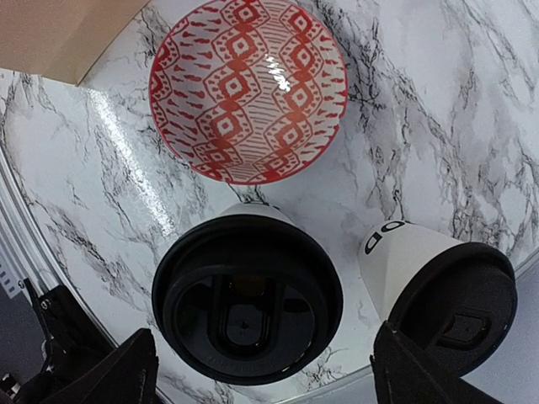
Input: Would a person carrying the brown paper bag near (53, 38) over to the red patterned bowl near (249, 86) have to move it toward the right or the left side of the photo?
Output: right
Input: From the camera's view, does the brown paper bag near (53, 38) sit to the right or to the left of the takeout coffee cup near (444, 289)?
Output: left
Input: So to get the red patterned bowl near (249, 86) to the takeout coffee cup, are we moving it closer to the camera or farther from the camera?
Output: closer
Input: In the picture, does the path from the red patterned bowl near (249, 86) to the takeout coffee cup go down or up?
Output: down
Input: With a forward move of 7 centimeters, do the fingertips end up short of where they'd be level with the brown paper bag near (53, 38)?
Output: yes
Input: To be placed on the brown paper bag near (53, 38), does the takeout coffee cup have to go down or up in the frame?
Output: up
